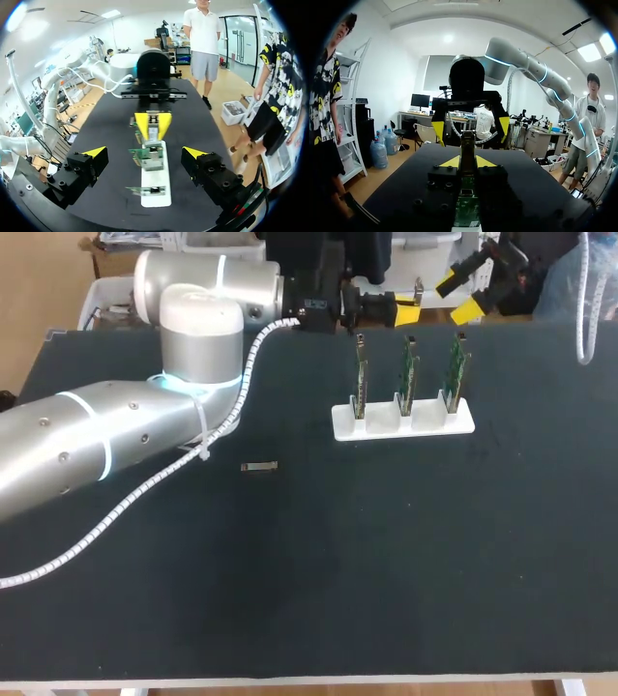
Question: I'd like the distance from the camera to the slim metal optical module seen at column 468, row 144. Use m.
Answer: 0.10 m

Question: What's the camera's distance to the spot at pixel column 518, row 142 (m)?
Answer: 2.22 m

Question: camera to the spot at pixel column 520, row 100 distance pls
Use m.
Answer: 2.76 m

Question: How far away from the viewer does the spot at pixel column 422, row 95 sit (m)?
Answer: 2.61 m

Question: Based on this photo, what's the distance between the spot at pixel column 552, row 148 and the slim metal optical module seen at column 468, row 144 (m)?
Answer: 2.60 m

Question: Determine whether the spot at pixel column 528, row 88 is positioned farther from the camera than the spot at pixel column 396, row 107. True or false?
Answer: true

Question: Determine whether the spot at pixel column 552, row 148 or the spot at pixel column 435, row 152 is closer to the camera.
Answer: the spot at pixel column 435, row 152

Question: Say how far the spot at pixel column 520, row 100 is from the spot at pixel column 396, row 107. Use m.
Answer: 3.44 m

